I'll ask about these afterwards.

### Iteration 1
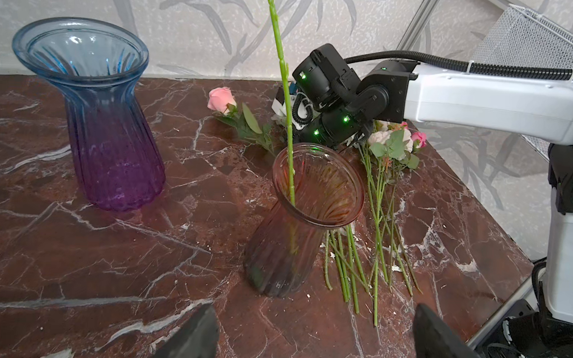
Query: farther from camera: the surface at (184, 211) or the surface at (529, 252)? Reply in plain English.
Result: The surface at (529, 252) is farther.

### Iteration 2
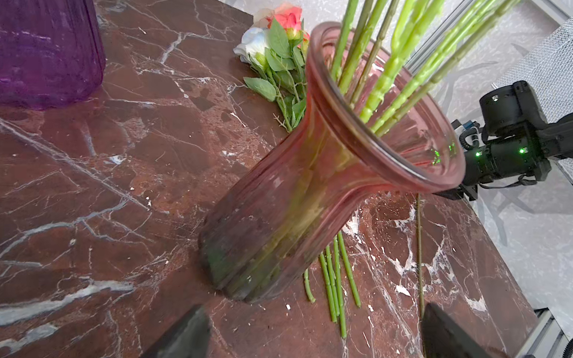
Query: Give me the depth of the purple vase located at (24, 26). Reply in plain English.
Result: Roughly 20.6 centimetres from the viewpoint.
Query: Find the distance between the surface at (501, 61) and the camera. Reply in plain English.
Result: Depth: 62.2 centimetres.
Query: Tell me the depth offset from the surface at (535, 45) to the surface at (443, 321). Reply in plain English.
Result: Just about -48.4 centimetres.

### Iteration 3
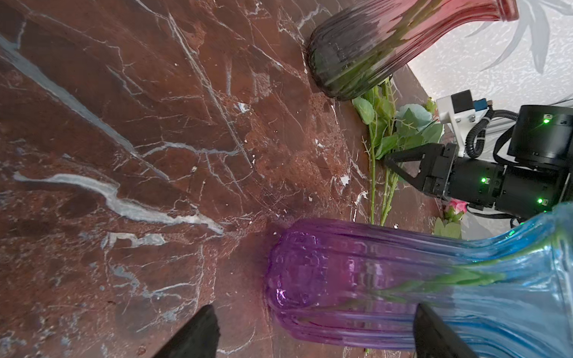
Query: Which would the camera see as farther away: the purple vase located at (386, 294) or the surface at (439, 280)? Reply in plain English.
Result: Probably the purple vase located at (386, 294).
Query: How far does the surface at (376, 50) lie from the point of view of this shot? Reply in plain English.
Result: 29.0 centimetres.

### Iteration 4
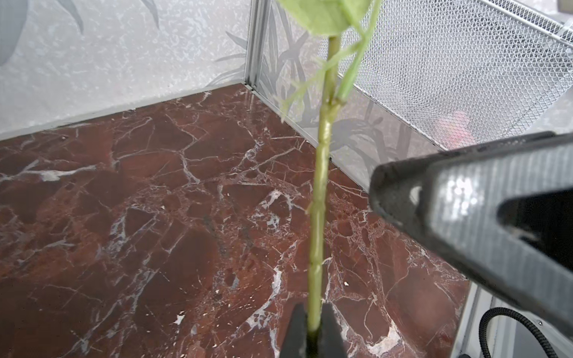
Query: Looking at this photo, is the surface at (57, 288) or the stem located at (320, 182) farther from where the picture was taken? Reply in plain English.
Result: It would be the surface at (57, 288).
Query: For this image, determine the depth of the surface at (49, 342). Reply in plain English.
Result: It's about 30.8 centimetres away.
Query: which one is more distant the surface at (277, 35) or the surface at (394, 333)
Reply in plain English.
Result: It would be the surface at (277, 35).
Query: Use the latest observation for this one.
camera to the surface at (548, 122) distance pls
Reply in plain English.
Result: I'd say 34.8 centimetres.
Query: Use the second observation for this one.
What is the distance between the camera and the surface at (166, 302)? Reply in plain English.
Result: 22.8 centimetres from the camera.
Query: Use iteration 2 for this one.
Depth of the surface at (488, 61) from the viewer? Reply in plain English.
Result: It's about 64.7 centimetres away.
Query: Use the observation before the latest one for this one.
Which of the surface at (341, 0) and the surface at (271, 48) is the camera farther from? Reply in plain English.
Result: The surface at (341, 0) is deeper.
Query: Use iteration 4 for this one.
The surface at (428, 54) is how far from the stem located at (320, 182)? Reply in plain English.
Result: 45.9 centimetres
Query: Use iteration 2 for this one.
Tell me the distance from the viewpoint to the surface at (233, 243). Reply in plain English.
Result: Estimated at 20.3 centimetres.
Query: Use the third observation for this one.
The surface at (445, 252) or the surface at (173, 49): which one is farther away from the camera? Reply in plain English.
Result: The surface at (173, 49) is further away.
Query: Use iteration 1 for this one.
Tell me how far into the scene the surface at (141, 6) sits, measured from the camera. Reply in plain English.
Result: Maybe 53.3 centimetres.
